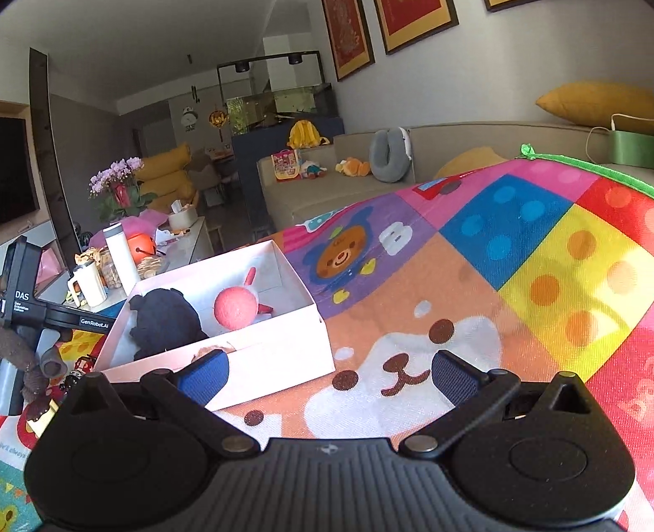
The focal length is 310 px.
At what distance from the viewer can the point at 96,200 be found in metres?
1.432

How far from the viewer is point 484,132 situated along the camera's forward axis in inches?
36.51

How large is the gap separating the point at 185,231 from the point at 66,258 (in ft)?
6.417

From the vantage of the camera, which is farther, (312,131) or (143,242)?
(312,131)

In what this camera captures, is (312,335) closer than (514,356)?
No

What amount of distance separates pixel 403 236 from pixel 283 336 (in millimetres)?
174

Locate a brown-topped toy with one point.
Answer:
(39, 414)

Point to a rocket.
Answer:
[235, 308]

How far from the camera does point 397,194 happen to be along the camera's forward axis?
1.299 feet

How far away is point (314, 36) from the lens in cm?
251.6

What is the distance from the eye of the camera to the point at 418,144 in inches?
52.12

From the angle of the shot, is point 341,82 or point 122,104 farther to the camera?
point 122,104

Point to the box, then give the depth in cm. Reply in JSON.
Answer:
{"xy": [283, 343], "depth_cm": 22.6}

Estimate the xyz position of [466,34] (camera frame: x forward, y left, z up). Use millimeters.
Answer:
(995, -614, 1036)

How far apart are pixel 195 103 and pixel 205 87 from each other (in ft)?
1.419

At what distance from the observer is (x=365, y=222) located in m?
0.401

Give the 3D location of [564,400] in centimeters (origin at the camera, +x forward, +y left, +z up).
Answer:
(6.6, -7.1, -3.9)

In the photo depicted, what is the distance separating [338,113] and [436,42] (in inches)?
59.24

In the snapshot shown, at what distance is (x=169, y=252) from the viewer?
1.182 m

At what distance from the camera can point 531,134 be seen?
2.395 ft

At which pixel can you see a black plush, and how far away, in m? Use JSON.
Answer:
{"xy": [164, 320], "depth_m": 0.283}
